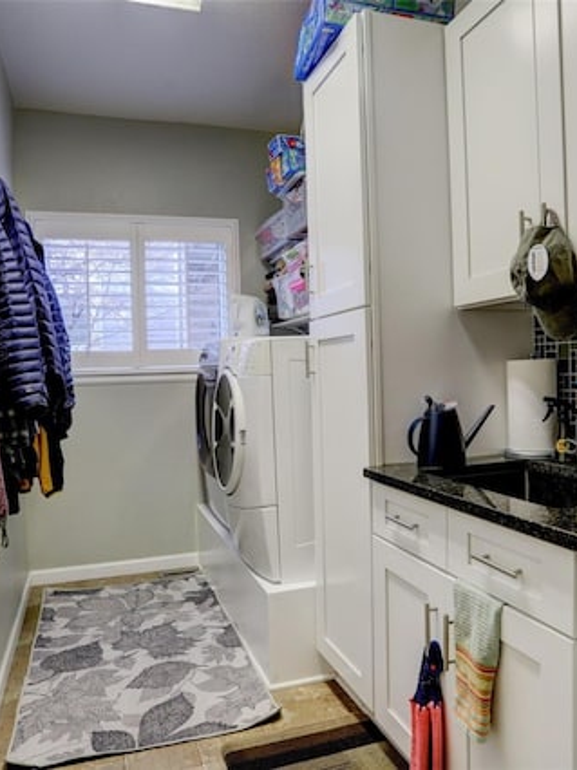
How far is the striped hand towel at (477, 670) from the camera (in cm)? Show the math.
Opposite edges: (476, 590), (476, 738)
True size ≈ 32.5 cm
Size in pixels = 738 − 590 = 148 px
Focal length ≈ 590 px
Distance from the camera = focal length × true size ÷ size in pixels = 590 × 32.5 ÷ 148 = 129.6 cm
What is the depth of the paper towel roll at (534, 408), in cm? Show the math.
Opposite edges: (531, 358), (531, 457)
True size ≈ 30.5 cm
Size in pixels = 457 − 358 = 99 px
Distance from the camera = focal length × true size ÷ size in pixels = 590 × 30.5 ÷ 99 = 181.8 cm
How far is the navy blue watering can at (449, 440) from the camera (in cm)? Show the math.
Opposite edges: (408, 425), (484, 424)
True size ≈ 22.1 cm
Size in pixels = √((484 − 408)² + (425 − 424)²) = 76 px
Distance from the camera = focal length × true size ÷ size in pixels = 590 × 22.1 ÷ 76 = 171.6 cm
